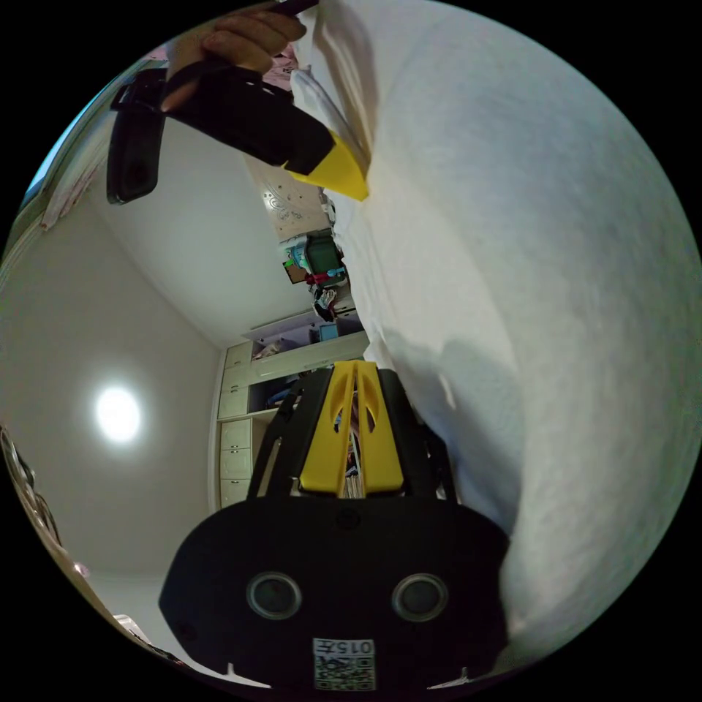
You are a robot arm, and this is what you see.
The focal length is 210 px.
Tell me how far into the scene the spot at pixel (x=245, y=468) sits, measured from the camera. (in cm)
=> around 327 centimeters
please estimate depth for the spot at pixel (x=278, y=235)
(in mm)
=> around 2549 millimeters
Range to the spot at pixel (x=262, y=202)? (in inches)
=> around 82 inches
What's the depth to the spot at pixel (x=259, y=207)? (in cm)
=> around 212 centimeters
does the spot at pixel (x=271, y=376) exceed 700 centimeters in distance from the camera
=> no
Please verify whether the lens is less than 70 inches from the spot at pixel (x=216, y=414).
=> no
